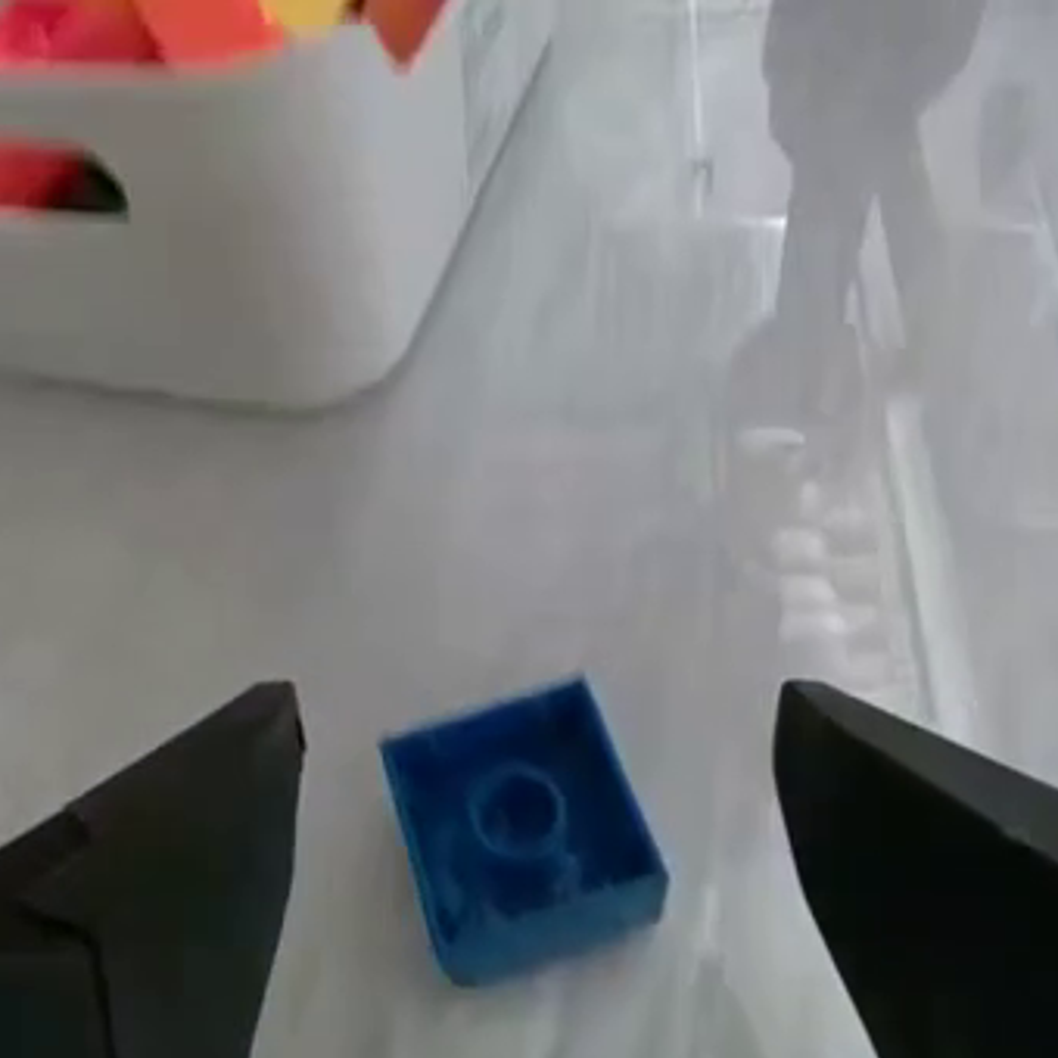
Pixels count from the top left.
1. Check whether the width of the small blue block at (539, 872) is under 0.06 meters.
yes
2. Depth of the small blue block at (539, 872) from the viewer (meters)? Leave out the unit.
0.140
